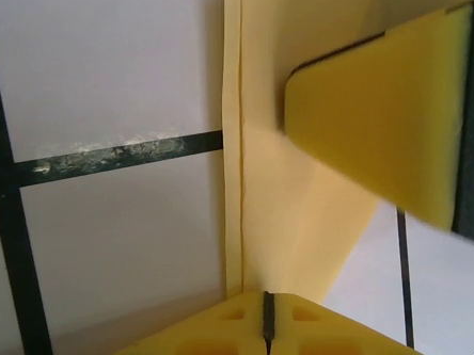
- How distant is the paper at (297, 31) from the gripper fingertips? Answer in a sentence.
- The distance separating the paper at (297, 31) from the fingertips is 6.5 centimeters.
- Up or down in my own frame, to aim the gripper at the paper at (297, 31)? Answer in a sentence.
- In gripper coordinates, pointing straight at the paper at (297, 31) requires the gripper to move up.
